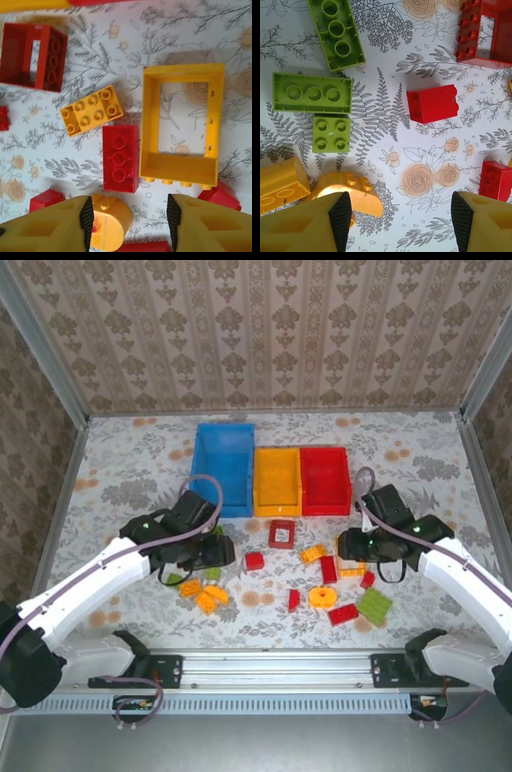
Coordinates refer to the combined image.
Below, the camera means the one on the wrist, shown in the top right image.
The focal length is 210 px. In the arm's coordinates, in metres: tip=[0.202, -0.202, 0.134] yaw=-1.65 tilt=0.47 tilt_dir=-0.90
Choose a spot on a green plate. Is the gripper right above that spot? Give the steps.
Green plate: pixel (312, 93)
Where the gripper would land: (358, 145)
Error right in the image ≈ -0.039 m
Error up in the image ≈ 0.052 m
Image right, in the arm's axes = (cos(yaw), sin(yaw)) = (cos(-1.65), sin(-1.65)) = (-0.079, -0.997)
Image up, in the arm's axes = (-sin(yaw), cos(yaw)) = (0.997, -0.079)
Move = error right × image right + error up × image up = -0.039 × (-0.079, -0.997) + 0.052 × (0.997, -0.079) = (0.055, 0.035) m
New position = tip + move = (0.202, -0.202) + (0.055, 0.035) = (0.257, -0.167) m
Distance to move = √(0.055² + 0.035²) = 0.065 m
Lined up (within 0.02 m)? 0.065 ≥ 0.02, so no
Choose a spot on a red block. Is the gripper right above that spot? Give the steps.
Red block: pixel (432, 103)
Where the gripper would land: (358, 145)
Error right in the image ≈ 0.066 m
Error up in the image ≈ 0.042 m
Image right, in the arm's axes = (cos(yaw), sin(yaw)) = (cos(-1.65), sin(-1.65)) = (-0.079, -0.997)
Image up, in the arm's axes = (-sin(yaw), cos(yaw)) = (0.997, -0.079)
Move = error right × image right + error up × image up = 0.066 × (-0.079, -0.997) + 0.042 × (0.997, -0.079) = (0.037, -0.069) m
New position = tip + move = (0.202, -0.202) + (0.037, -0.069) = (0.239, -0.271) m
Distance to move = √(0.037² + (-0.069)²) = 0.078 m
Lined up (within 0.02 m)? 0.078 ≥ 0.02, so no
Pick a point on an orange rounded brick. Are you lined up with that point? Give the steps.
Orange rounded brick: pixel (353, 191)
Where the gripper would land: (358, 145)
Error right in the image ≈ -0.010 m
Error up in the image ≈ -0.034 m
Image right, in the arm's axes = (cos(yaw), sin(yaw)) = (cos(-1.65), sin(-1.65)) = (-0.079, -0.997)
Image up, in the arm's axes = (-sin(yaw), cos(yaw)) = (0.997, -0.079)
Move = error right × image right + error up × image up = -0.010 × (-0.079, -0.997) + (-0.034) × (0.997, -0.079) = (-0.033, 0.013) m
New position = tip + move = (0.202, -0.202) + (-0.033, 0.013) = (0.169, -0.189) m
Distance to move = √((-0.033)² + 0.013²) = 0.035 m
Lined up (within 0.02 m)? 0.035 ≥ 0.02, so no
